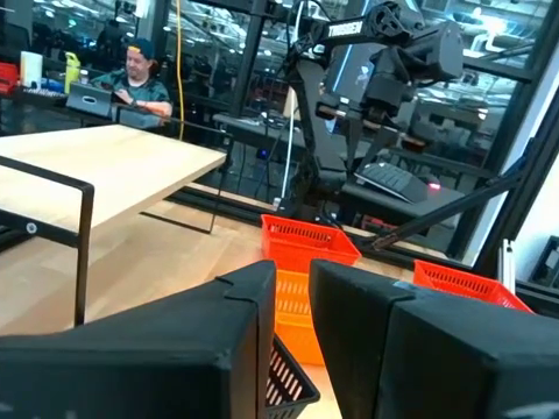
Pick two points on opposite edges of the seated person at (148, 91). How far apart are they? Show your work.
True size ≈ 37.1 cm
Opposite edges: (125, 67), (170, 113)
Size in pixels = √((170 - 125)² + (113 - 67)²) = 64 px
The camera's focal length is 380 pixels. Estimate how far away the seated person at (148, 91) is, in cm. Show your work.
Depth = focal length · true size / size in pixels = 380 · 37.1 / 64 = 220.3 cm
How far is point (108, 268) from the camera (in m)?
0.448
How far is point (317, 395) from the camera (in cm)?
26.8
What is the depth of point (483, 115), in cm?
246.2
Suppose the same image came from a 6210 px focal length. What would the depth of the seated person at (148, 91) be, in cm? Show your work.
Depth = focal length · true size / size in pixels = 6210 · 37.1 / 64 = 3599.9 cm
